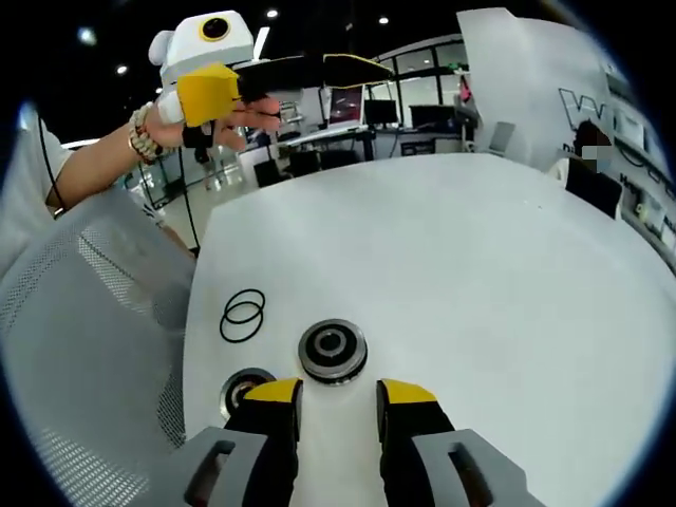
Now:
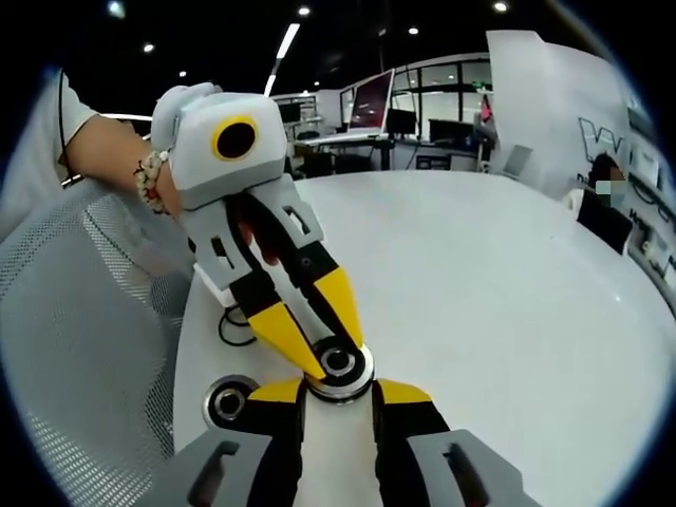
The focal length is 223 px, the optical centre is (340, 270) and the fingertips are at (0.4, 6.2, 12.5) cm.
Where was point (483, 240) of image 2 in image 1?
[470, 217]
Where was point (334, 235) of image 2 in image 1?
[324, 231]
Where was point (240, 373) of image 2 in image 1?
[251, 366]
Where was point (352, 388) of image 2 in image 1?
[346, 367]
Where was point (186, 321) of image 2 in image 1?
[189, 326]
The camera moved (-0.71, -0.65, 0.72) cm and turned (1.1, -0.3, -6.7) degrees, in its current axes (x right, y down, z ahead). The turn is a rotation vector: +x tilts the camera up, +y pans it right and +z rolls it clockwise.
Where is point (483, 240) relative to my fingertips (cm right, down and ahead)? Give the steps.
In image 1: (470, 217)
Lens distortion: too large to triangulate
Depth ≈ 27.1 cm
Right of the camera ≈ 20.5 cm
Down from the camera ≈ -4.3 cm
Offset = (right, down, depth) - fingertips = (20.5, -4.3, 27.1) - (0.4, 6.2, 12.5) = (20.1, -10.5, 14.6) cm
If I closed now, would that point be between the fingertips? no
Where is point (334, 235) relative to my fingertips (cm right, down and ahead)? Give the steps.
In image 1: (324, 231)
Lens distortion: small
Corrected for the turn = (324, 231) rotated by (-1.1, 0.3, 6.7) degrees = (330, 234)
Shift in x = 330 - 334 = -4 px, too small to triangulate
Depth ≈ 28.5 cm
Right of the camera = (x - centre x) * depth / focal length = (334 - 340) * 28.5 / 223 = -0.8 cm
Down from the camera = (y - centre y) * depth / focal length = (235 - 270) * 28.5 / 223 = -4.5 cm
Offset = (right, down, depth) - fingertips = (-0.8, -4.5, 28.5) - (0.4, 6.2, 12.5) = (-1.2, -10.7, 16.0) cm
If I closed now, would that point be between the fingertips? no
